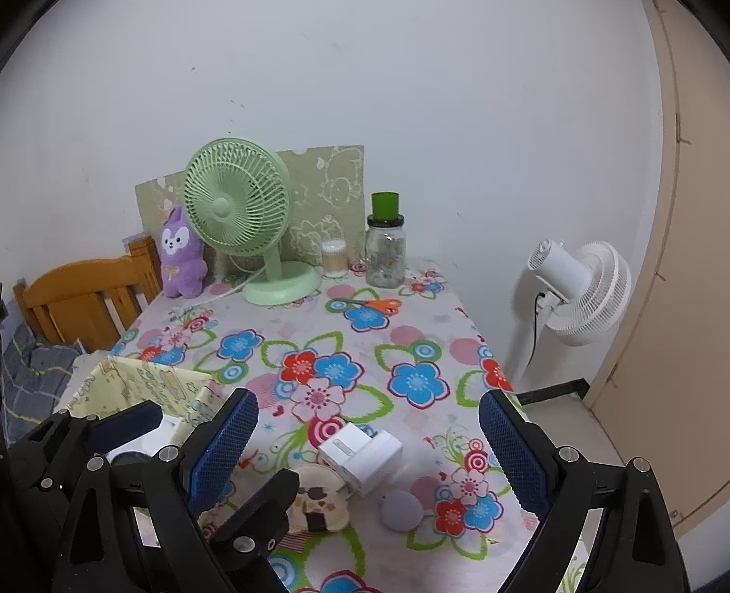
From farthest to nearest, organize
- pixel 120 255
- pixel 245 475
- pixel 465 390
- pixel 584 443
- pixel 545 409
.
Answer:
pixel 545 409
pixel 584 443
pixel 120 255
pixel 465 390
pixel 245 475

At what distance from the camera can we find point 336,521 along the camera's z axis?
0.205m

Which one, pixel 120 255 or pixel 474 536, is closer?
pixel 474 536

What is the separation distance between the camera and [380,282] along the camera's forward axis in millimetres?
591

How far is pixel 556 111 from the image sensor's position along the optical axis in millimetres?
531

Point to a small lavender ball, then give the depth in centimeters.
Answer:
[401,510], 21.7 centimeters

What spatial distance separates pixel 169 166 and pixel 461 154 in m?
0.704

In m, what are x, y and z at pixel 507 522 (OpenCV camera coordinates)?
(0.136, 0.212, 0.191)

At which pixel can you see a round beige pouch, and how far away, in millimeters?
(317, 500), 224 millimeters

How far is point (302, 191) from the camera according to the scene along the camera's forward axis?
2.059 feet

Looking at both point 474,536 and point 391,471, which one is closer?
point 474,536

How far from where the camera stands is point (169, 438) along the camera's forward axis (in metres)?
0.263

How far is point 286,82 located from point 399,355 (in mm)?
600

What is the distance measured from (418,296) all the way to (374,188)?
0.269m

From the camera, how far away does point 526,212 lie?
26.70 inches

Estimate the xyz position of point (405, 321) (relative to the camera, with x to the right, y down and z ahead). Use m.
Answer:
(0.068, 0.042, 0.493)

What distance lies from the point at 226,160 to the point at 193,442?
44.0 centimetres

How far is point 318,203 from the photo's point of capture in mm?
645

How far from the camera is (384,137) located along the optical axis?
580mm

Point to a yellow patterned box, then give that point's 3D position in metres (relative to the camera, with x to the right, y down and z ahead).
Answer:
(147, 375), at (-0.257, 0.089, 0.265)
